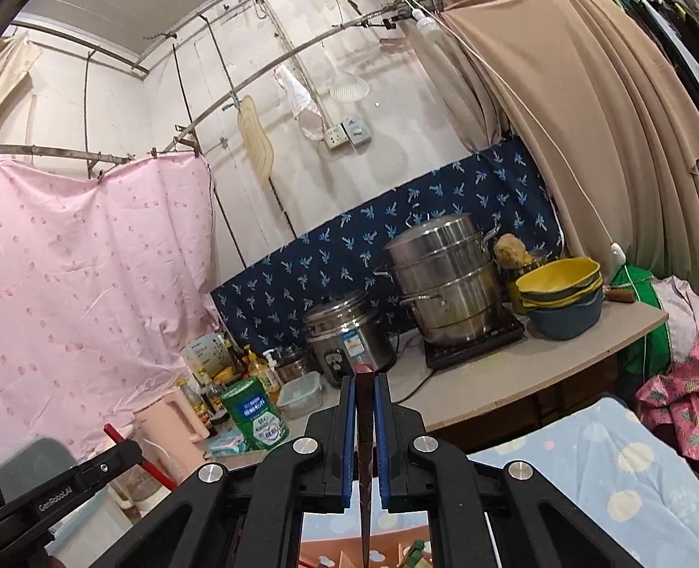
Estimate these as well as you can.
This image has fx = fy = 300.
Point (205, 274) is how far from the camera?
49.7 in

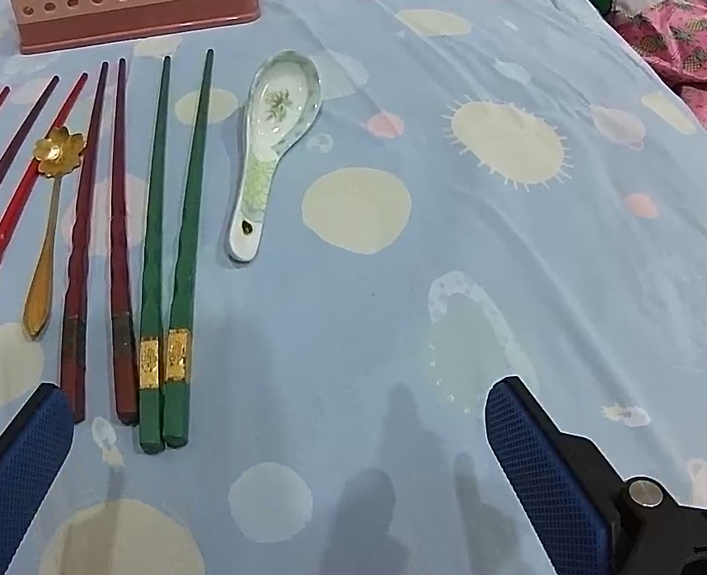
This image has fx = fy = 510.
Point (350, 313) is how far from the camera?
7.1 in

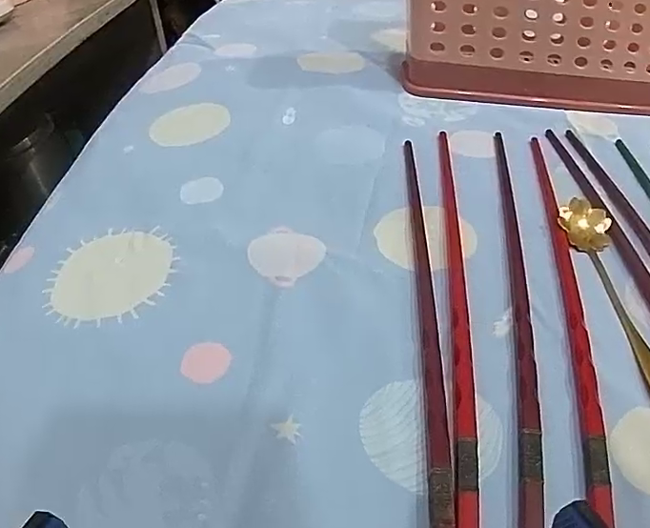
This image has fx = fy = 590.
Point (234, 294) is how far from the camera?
9.6 in

